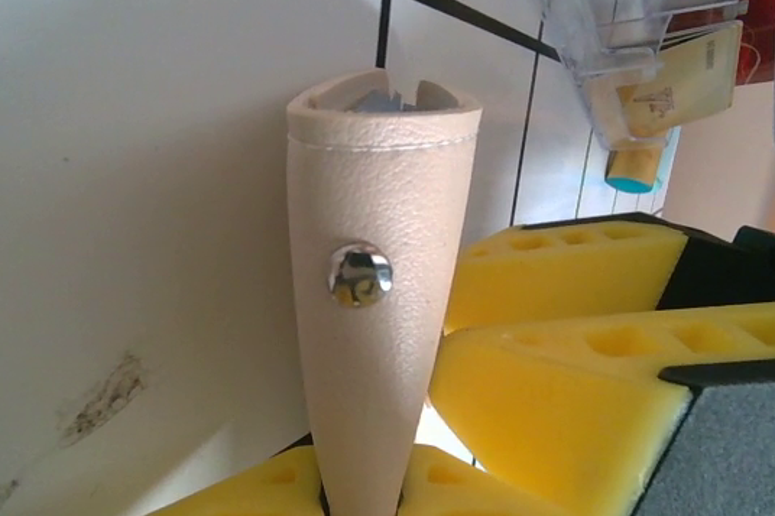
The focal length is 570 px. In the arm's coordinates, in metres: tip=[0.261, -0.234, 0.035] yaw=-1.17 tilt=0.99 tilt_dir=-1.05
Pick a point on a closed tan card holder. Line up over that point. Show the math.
Closed tan card holder: pixel (378, 178)
Going straight down, the gripper lands at: (240, 420)
Gap right in the image ~ -0.016 m, after correcting for the viewing angle (in raw pixels, the point is right of the landing spot)
Gap up in the image ~ 0.054 m
Image right, in the arm's axes = (cos(yaw), sin(yaw)) = (cos(-1.17), sin(-1.17)) = (0.390, -0.921)
Image up, in the arm's axes = (-sin(yaw), cos(yaw)) = (0.921, 0.390)
Move = gap right * image right + gap up * image up = -0.016 * (0.390, -0.921) + 0.054 * (0.921, 0.390) = (0.043, 0.036) m
Goal = tip + move = (0.261, -0.234) + (0.043, 0.036) = (0.304, -0.198) m
Length of the move = sqrt(0.043**2 + 0.036**2) = 0.056 m
Lined up before the move (within 0.02 m)? 0.056 >= 0.02, so no
